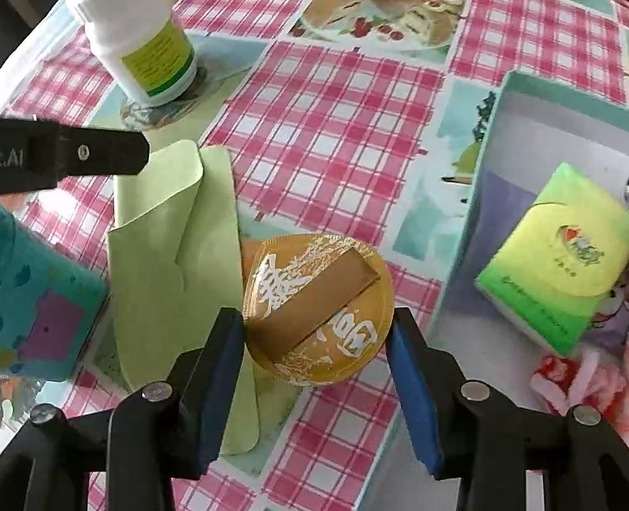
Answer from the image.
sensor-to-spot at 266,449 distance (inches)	6.4
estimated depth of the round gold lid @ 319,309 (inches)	4.6
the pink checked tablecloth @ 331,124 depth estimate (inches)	8.4
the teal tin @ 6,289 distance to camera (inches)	5.1
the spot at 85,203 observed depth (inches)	9.0
